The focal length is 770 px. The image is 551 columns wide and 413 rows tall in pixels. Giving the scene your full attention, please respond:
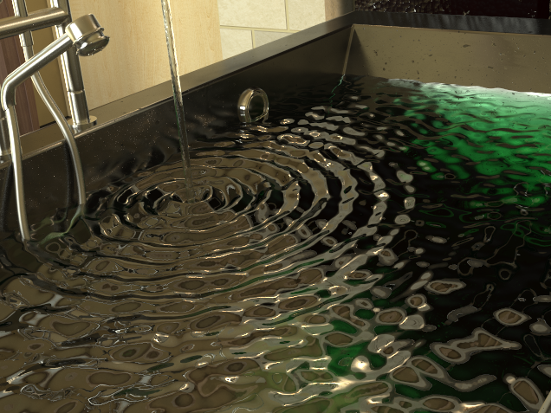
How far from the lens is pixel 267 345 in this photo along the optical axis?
89 cm

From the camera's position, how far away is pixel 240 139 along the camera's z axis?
1.57 meters

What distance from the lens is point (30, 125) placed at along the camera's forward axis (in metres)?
2.92

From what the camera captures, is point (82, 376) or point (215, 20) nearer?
point (82, 376)

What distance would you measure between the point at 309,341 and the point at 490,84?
42.1 inches

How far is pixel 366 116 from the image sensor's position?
1.63 m

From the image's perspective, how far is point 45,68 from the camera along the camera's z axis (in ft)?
12.7

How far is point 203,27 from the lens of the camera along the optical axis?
10.7 feet

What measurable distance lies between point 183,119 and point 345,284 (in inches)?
16.3

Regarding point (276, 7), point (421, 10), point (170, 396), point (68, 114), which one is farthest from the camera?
point (68, 114)

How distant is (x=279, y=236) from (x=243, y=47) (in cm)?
174

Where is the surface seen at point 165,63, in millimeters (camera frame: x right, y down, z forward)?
(-500, -653, 3484)

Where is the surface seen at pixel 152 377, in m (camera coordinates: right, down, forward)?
(-0.14, 0.19, 0.85)

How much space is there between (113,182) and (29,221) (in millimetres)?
185

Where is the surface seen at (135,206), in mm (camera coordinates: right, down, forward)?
(-233, 0, 1278)

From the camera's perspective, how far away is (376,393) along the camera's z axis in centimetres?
80

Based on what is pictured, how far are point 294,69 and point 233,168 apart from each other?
1.58 ft

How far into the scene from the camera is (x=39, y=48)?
383 centimetres

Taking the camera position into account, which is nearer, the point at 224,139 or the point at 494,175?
the point at 494,175

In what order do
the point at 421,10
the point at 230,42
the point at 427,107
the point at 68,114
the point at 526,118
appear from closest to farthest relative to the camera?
1. the point at 526,118
2. the point at 427,107
3. the point at 421,10
4. the point at 230,42
5. the point at 68,114

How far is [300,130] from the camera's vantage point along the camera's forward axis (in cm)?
158

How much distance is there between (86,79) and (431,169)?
2.86 meters

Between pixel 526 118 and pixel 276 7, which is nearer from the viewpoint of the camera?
pixel 526 118
